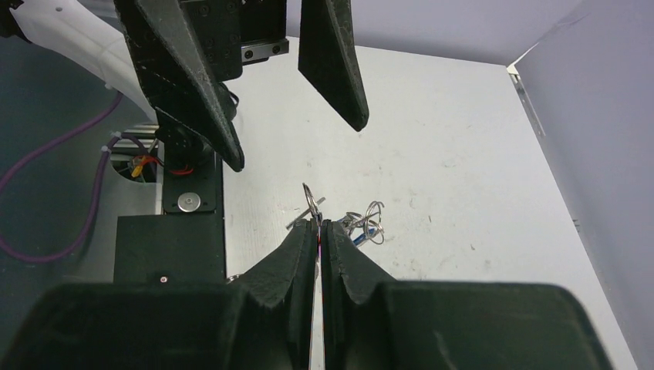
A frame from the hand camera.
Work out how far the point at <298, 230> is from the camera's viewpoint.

12.5 cm

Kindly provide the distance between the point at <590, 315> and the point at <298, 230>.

73.4 cm

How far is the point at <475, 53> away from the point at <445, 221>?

47.9 cm

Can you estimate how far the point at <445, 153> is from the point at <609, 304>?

43.9 cm

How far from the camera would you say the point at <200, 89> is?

14.7 cm

